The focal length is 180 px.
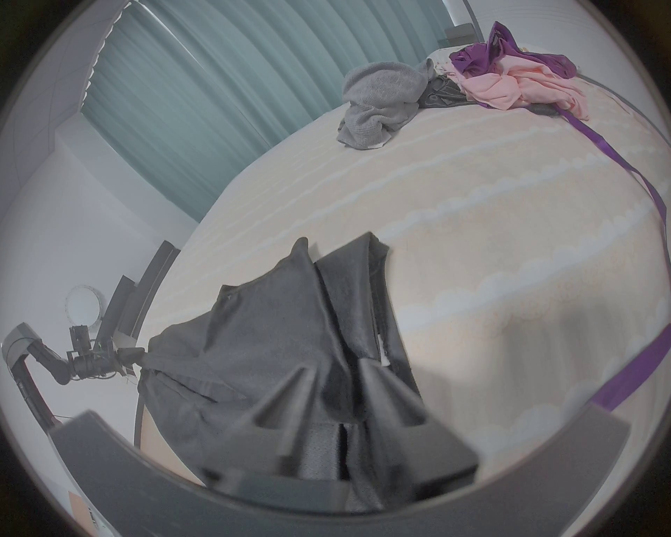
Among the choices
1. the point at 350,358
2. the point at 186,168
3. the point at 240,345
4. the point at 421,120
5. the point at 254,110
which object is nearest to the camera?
the point at 350,358

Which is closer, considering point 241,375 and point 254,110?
point 241,375

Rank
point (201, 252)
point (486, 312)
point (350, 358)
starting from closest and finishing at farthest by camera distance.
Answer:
point (486, 312) < point (350, 358) < point (201, 252)

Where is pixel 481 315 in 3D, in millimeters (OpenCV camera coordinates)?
(81, 26, 81)

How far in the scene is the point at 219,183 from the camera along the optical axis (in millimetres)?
1679

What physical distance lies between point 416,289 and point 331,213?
5.37 inches

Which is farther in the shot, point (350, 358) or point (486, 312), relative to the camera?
point (350, 358)

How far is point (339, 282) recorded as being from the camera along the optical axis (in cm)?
14.2

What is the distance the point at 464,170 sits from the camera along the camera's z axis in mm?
139

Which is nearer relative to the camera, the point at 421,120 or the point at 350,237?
the point at 350,237

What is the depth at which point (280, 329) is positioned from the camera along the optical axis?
0.154m

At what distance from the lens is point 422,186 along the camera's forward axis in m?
0.156

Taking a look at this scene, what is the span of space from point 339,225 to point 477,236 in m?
0.127

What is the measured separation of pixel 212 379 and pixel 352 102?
44.7cm

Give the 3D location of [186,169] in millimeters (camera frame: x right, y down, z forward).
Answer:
(-1659, -1108, 1504)

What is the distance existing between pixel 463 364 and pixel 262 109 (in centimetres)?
177.2

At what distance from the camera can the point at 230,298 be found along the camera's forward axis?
184 millimetres

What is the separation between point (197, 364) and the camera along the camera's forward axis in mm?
184

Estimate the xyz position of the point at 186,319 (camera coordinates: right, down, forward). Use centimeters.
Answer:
(-29.7, 10.3, 29.1)

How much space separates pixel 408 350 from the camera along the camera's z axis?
93mm

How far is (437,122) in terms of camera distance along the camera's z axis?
212 millimetres

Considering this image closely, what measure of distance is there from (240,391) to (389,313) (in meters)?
0.155

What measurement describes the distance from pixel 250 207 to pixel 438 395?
495 millimetres
